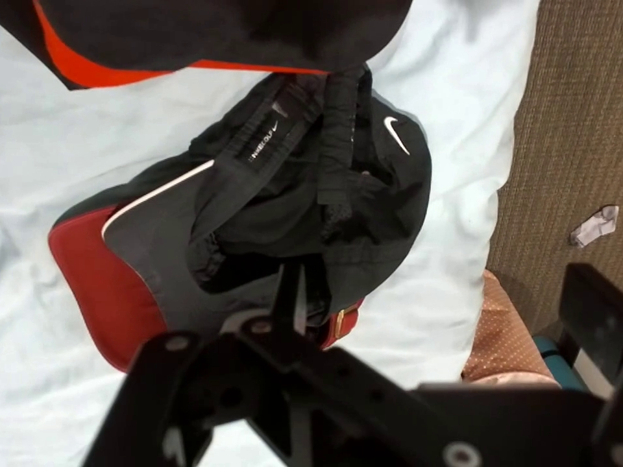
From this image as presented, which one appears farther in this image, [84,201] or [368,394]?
[84,201]

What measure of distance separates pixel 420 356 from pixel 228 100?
1.086 ft

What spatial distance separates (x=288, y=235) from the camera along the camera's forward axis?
0.340 m

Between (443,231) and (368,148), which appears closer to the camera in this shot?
(368,148)

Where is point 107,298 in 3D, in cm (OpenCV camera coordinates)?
(-17.3, 5.5, 42.0)

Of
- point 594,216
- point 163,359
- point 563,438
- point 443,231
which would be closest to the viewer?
point 563,438

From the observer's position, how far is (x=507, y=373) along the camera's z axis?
108.4cm

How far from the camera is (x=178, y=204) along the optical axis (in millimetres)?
354

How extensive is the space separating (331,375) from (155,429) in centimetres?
3.2

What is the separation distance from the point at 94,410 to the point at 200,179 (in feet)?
1.080

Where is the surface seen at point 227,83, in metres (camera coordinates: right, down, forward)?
(-0.055, -0.100, 0.322)

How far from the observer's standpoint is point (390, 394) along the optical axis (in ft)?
0.278

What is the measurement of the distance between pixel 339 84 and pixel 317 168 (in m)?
0.057

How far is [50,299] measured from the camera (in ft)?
1.423

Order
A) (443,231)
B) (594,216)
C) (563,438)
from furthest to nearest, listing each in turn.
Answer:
1. (594,216)
2. (443,231)
3. (563,438)

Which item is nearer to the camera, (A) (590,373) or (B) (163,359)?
(B) (163,359)

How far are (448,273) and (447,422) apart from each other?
381 mm

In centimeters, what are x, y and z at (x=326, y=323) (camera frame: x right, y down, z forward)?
(1.2, 6.7, 35.0)

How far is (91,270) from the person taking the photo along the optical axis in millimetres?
404

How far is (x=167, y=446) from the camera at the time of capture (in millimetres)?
83

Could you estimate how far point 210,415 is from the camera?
11.5 centimetres

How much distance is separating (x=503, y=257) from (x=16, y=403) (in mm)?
1316

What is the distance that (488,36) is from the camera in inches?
12.41
